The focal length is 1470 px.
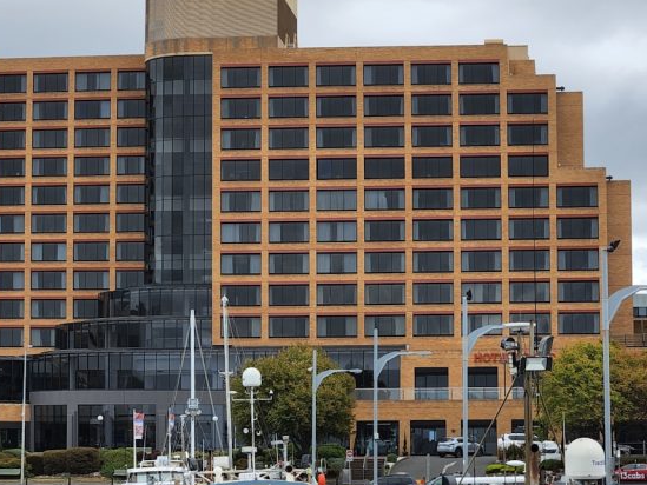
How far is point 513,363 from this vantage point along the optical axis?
35.6m

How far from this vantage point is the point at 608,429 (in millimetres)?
52911

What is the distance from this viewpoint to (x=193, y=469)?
236 ft

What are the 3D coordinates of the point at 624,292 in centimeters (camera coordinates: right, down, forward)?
(1096, 183, 5470)

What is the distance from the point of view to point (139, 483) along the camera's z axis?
77417mm

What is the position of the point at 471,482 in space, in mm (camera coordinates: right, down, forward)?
(4470, 7243, 44927)

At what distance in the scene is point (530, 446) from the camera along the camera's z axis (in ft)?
110

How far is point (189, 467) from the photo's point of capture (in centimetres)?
7589

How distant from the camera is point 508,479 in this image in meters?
40.2

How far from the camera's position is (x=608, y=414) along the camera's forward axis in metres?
54.1

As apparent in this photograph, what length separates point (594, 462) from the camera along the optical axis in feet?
84.3

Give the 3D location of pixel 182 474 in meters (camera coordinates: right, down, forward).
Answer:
(-7.22, 11.89, 75.06)
